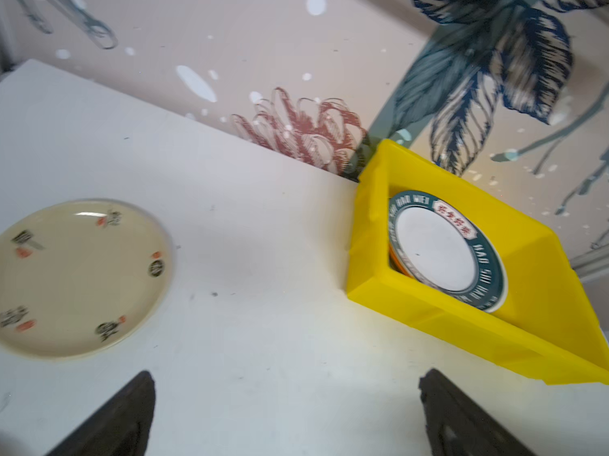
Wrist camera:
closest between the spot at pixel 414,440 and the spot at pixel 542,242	The spot at pixel 414,440.
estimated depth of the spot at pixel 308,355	317 mm.
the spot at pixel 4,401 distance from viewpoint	196 mm.
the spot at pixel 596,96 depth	422 mm.
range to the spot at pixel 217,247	337 mm.
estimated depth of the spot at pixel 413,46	375 mm.
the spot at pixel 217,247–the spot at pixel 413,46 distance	358 mm.
